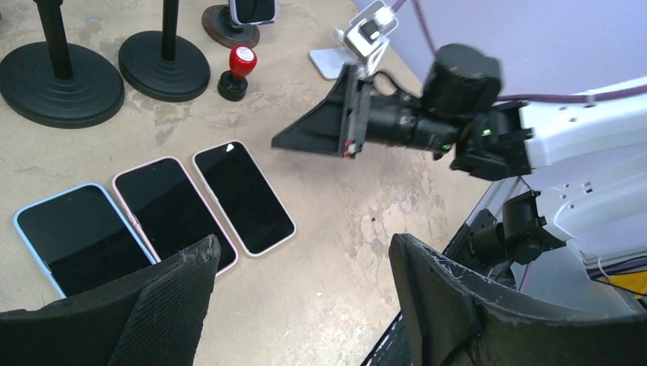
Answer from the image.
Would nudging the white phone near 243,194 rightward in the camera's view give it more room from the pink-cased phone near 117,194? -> Yes.
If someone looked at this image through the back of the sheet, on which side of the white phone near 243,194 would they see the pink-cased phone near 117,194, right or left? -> Right.
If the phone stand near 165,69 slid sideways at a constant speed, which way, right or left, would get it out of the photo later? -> Right.
